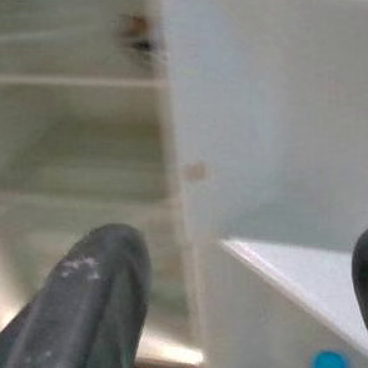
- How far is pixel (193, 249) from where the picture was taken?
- The camera's distance to pixel (193, 249) comes out to 495 millimetres.
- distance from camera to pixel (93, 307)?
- The camera sees pixel (93, 307) at a depth of 68 millimetres.
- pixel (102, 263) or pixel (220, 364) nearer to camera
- From the camera's viewpoint, the closer of pixel (102, 263) and pixel (220, 364) is pixel (102, 263).
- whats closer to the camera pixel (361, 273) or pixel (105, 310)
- Of pixel (105, 310) and pixel (361, 273), the one nearer the lens is pixel (105, 310).
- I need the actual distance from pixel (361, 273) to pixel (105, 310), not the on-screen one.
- The distance of pixel (361, 273) from pixel (105, 310) is about 53 millimetres.
